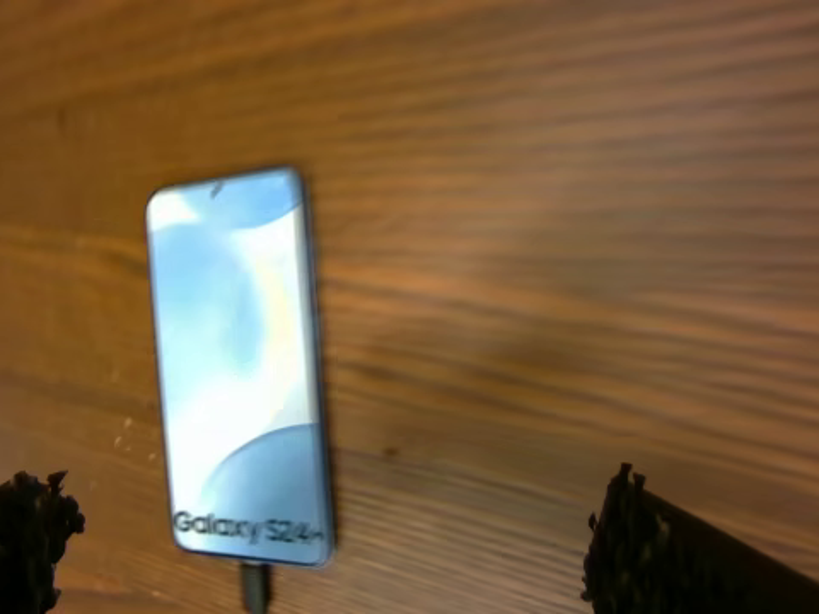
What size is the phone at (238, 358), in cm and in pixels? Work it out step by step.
Physical span: about 15.5 cm
Opposite edges: (225, 178), (253, 559)
Span in pixels = sqrt((253 - 225)^2 + (559 - 178)^2) = 382 px
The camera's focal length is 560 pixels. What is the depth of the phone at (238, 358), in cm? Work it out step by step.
Depth = focal length * physical span / span in pixels = 560 * 15.5 / 382 = 22.7 cm
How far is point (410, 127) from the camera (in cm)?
20.8
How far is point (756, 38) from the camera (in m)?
0.169
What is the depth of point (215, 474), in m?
0.229
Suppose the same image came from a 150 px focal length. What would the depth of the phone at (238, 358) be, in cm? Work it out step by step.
Depth = focal length * physical span / span in pixels = 150 * 15.5 / 382 = 6.1 cm
